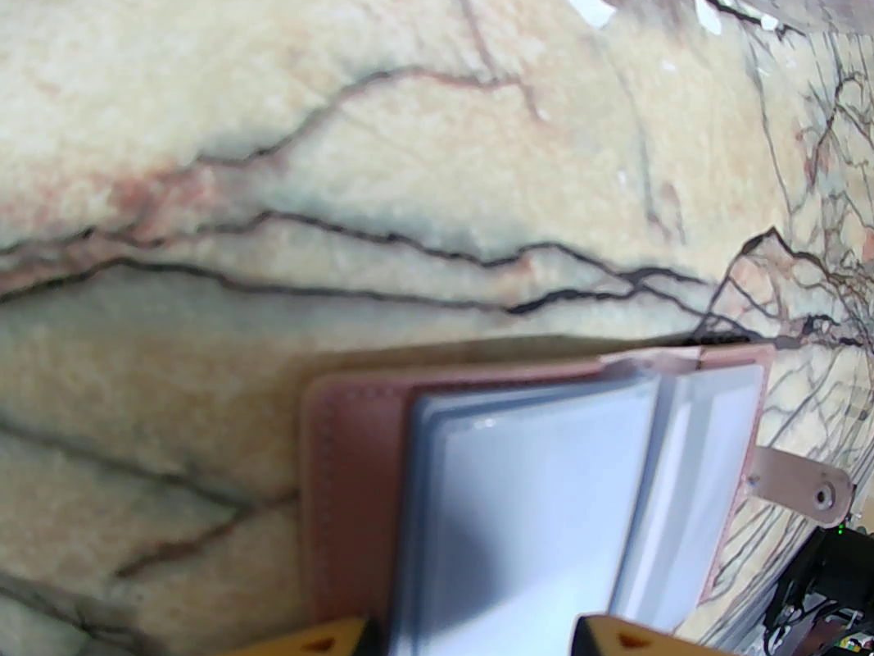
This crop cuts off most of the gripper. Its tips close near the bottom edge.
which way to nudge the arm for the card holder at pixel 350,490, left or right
left
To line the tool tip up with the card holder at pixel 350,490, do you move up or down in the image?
up
